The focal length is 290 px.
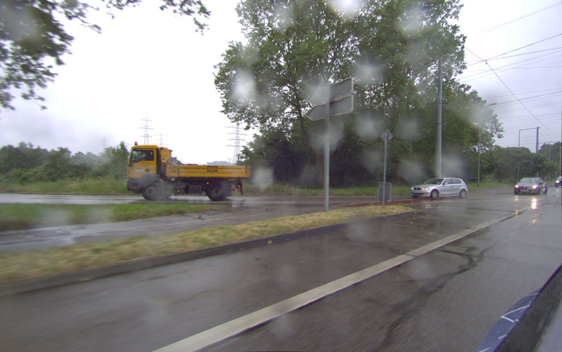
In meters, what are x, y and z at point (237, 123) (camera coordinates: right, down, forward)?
(-3.15, -3.77, 23.24)

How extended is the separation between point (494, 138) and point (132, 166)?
3926 centimetres

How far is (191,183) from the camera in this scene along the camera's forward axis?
16543mm

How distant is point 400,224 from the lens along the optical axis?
8709 millimetres

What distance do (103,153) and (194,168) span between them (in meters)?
19.9

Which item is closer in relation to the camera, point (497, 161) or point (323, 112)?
point (323, 112)

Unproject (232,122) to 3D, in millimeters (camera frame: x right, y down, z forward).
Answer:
(-3436, -3726, 22487)

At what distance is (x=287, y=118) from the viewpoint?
27.0m

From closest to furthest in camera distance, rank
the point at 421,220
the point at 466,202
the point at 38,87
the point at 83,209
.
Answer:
the point at 421,220
the point at 83,209
the point at 38,87
the point at 466,202

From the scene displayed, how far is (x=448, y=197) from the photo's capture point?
19.1m

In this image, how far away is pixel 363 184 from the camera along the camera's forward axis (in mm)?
29558

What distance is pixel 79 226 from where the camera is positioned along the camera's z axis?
7569mm

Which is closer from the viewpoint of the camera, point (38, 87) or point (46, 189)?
point (38, 87)

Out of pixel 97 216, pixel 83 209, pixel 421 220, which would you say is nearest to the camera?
pixel 97 216

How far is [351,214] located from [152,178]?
11.4 meters

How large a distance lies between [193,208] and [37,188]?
17937mm

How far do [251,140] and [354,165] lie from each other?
1825 cm

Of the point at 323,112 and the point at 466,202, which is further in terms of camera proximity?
the point at 466,202

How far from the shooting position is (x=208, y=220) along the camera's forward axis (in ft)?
28.7

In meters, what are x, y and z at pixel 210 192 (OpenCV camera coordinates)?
(-3.69, 1.07, 16.17)

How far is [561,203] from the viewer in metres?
15.6

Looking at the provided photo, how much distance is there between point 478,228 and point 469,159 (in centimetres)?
3178

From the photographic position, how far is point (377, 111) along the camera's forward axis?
24888mm
